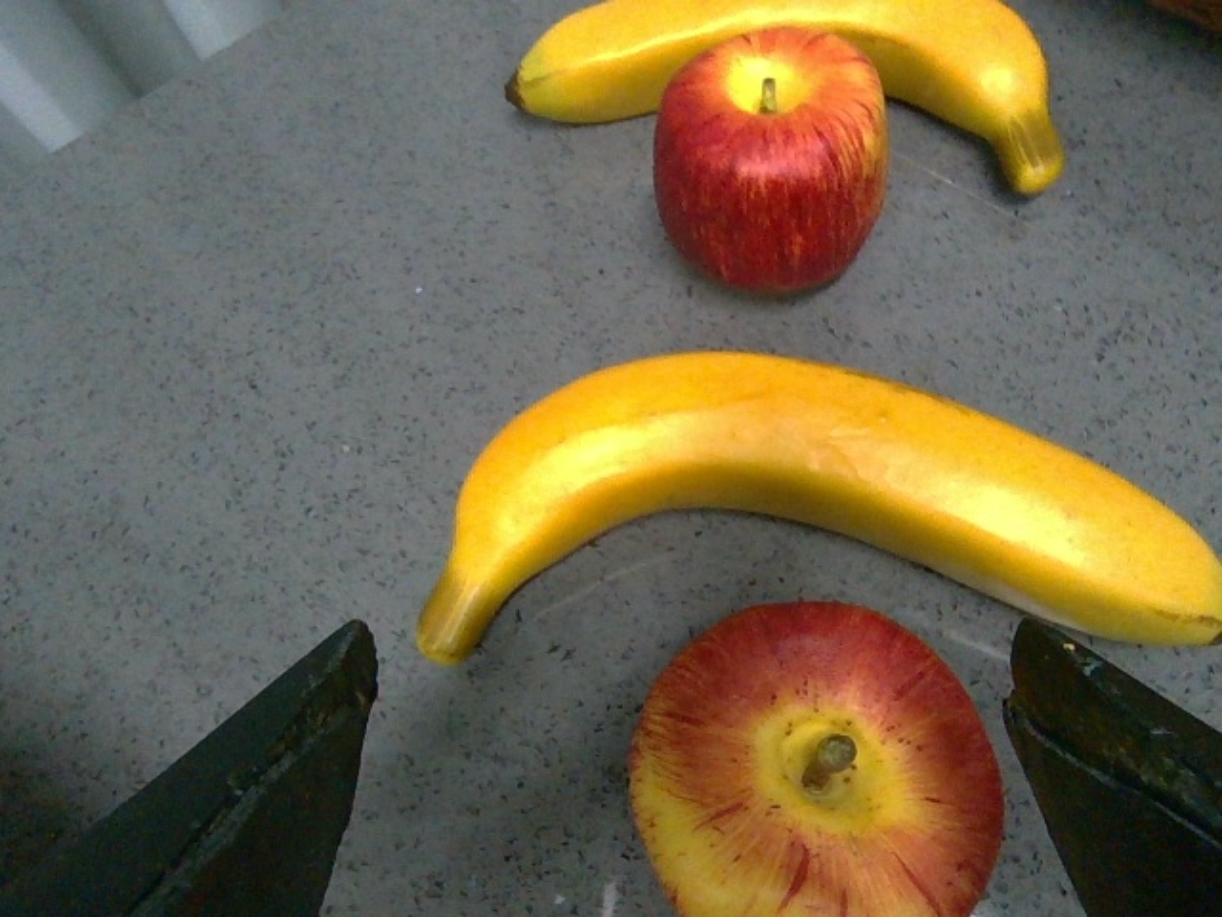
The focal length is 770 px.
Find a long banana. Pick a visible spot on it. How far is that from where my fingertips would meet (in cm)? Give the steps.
Where the fingertips would meet: at (676, 631), depth ≈ 10.2 cm
Long banana: at (884, 463), depth ≈ 17.6 cm
Forward = object depth - fingertip depth = 17.6 - 10.2 = 7.4 cm
Right of the fingertips ≈ 5.5 cm
Down from the fingertips ≈ -2.3 cm
Straight-line distance = sqrt(forward^2 + right^2 + down^2) = sqrt(7.4^2 + 5.5^2 + (-2.3)^2) = 9.5 cm
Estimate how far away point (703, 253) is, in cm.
22.2
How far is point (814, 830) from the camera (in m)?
0.12
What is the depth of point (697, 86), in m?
0.21
